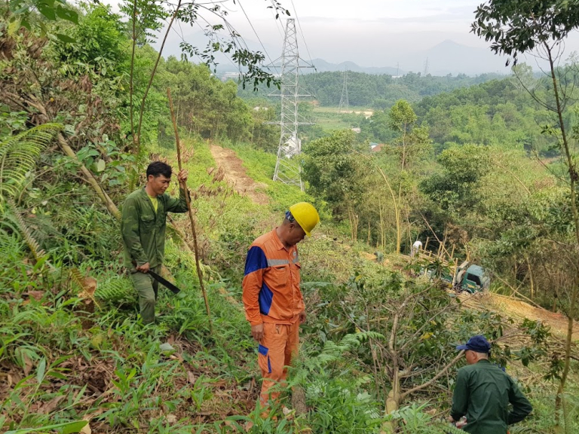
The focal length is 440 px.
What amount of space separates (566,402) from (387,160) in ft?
89.4

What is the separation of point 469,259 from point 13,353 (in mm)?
16582

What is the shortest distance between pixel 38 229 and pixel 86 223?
25.7 inches

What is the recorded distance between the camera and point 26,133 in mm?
3997

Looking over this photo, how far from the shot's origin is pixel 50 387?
262 centimetres

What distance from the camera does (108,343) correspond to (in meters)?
3.16

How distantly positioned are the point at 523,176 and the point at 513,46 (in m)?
20.3

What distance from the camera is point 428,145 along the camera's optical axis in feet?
88.6

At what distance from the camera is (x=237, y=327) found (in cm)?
454

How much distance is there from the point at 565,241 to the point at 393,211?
40.1 ft

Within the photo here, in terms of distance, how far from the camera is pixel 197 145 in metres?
36.9

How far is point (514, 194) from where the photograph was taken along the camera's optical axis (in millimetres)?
20281

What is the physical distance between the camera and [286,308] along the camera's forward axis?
331 cm

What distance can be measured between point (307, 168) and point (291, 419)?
24492 mm

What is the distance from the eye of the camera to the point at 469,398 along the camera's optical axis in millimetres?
3456

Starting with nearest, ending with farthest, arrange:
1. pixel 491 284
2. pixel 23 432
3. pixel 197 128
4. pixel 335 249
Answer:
pixel 23 432 → pixel 335 249 → pixel 491 284 → pixel 197 128

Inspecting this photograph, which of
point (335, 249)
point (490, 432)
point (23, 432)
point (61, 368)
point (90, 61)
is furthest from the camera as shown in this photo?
point (335, 249)

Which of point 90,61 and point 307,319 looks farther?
point 90,61

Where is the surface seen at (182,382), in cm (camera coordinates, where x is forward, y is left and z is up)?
(324, 80, -124)

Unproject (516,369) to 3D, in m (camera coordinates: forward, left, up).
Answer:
(7.06, -3.56, -2.40)

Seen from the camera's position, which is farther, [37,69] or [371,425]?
[37,69]

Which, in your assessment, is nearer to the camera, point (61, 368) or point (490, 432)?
point (61, 368)

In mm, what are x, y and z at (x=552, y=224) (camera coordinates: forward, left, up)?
(8202, -4765, -130)
